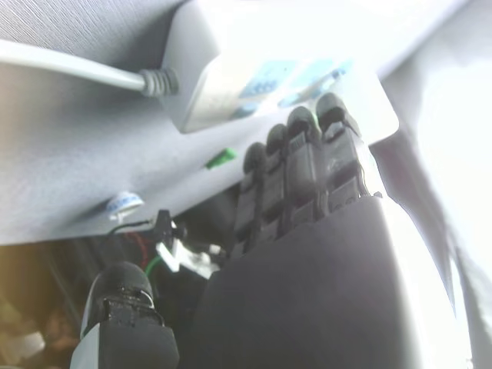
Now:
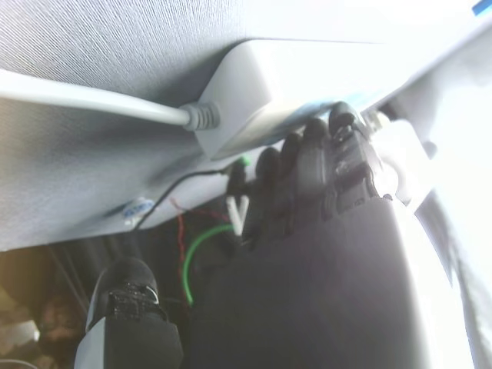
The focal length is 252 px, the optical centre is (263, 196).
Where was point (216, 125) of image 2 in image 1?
[175, 91]
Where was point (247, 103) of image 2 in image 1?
[200, 62]
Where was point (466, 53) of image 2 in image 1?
[446, 35]
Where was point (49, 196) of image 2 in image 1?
[22, 182]
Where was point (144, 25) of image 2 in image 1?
out of view
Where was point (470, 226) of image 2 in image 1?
[465, 211]
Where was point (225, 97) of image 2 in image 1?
[181, 61]
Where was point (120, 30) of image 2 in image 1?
out of view
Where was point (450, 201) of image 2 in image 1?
[444, 187]
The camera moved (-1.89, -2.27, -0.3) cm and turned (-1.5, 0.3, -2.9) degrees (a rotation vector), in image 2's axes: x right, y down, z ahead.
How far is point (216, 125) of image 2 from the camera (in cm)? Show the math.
In image 1: (175, 91)
Lens distortion: small
Corrected for the turn = (175, 91) rotated by (1.5, -0.3, 2.9) degrees = (178, 79)
Disparity in y = 79 - 125 = -46 px
Pixels from centre = 79 - 196 = -117 px
Depth = (focal length × move down - pixels from centre × move ahead) / disparity = (252 × (-2.27) - (-117) × (-0.3)) / (-46) = (-572.04 - 35.1) / (-46) = -607.14 / (-46) = 13.2 cm
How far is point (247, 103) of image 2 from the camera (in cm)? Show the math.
In image 1: (200, 62)
Lens distortion: small
Corrected for the turn = (200, 62) rotated by (1.5, -0.3, 2.9) degrees = (205, 50)
Disparity in y = 50 - 103 = -53 px
Pixels from centre = 50 - 196 = -146 px
Depth = (focal length × move down - pixels from centre × move ahead) / disparity = (252 × (-2.27) - (-146) × (-0.3)) / (-53) = (-572.04 - 43.8) / (-53) = -615.84 / (-53) = 11.6 cm
